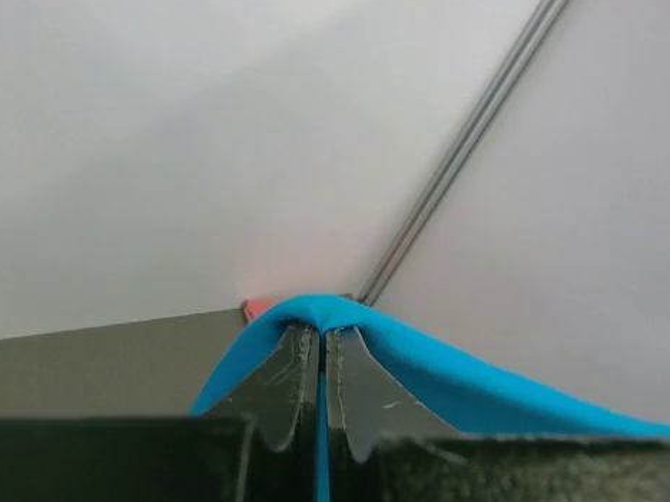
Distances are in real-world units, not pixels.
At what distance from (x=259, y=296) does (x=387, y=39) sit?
0.506 m

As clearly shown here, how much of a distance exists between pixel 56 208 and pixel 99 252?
0.102 meters

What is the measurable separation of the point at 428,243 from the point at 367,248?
12.2 cm

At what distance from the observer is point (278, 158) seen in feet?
2.672

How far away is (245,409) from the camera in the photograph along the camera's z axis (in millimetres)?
82

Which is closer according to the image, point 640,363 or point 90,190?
point 90,190

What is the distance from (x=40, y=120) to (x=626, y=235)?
79.6 centimetres

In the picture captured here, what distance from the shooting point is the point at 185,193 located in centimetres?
76.5

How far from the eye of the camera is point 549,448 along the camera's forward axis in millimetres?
33

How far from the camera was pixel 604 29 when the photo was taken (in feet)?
2.769

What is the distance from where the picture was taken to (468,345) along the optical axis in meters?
1.052

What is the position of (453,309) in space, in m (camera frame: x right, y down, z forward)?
(0.225, 0.112, 1.077)

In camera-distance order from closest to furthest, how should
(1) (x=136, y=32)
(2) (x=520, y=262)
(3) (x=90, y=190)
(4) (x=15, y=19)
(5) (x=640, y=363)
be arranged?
(4) (x=15, y=19), (1) (x=136, y=32), (3) (x=90, y=190), (5) (x=640, y=363), (2) (x=520, y=262)

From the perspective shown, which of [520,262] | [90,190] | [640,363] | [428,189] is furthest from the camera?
[428,189]

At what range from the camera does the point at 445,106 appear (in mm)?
942

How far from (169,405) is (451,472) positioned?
2.736ft

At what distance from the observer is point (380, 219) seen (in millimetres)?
1069

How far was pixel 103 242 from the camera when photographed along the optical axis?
2.446ft

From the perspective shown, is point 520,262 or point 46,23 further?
point 520,262

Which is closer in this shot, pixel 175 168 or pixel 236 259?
pixel 175 168

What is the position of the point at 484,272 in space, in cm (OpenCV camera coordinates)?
(27.0, 3.9, 102.1)

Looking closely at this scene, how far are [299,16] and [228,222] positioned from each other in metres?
0.323

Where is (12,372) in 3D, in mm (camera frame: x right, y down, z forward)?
(-433, 163, 733)
